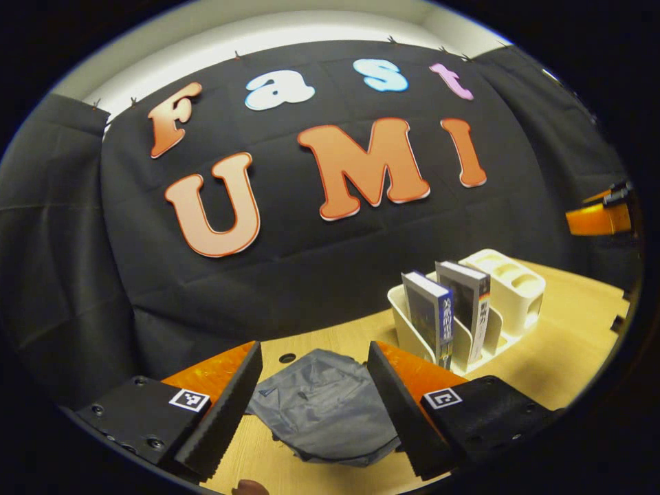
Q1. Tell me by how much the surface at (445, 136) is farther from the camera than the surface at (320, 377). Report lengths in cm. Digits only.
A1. 13.5

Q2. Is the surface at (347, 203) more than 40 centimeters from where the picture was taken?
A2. yes

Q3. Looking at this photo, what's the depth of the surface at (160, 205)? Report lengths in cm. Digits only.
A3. 55.8

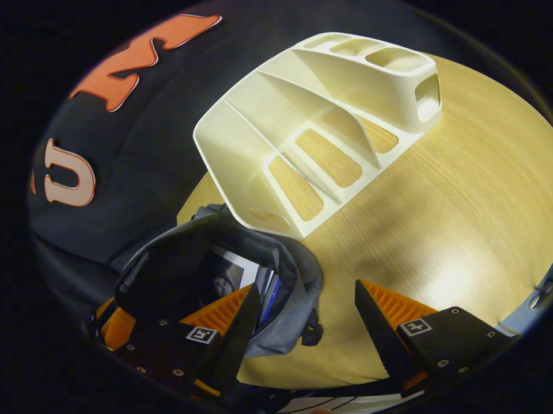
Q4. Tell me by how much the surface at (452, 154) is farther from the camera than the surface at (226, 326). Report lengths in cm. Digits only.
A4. 7.8

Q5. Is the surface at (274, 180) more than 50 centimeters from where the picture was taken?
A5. no

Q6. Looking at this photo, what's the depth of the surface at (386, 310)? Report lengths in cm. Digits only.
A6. 7.9

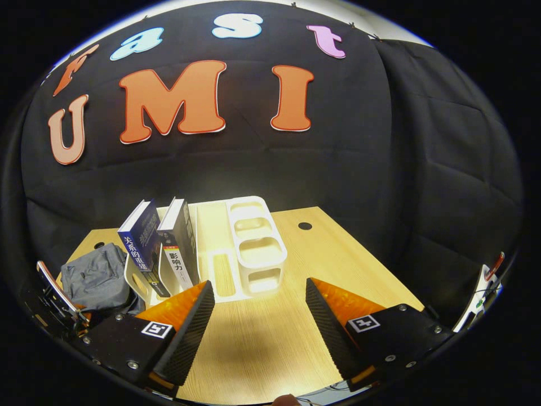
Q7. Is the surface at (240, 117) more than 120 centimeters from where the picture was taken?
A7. no

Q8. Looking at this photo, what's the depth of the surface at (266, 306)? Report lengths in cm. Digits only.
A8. 35.0

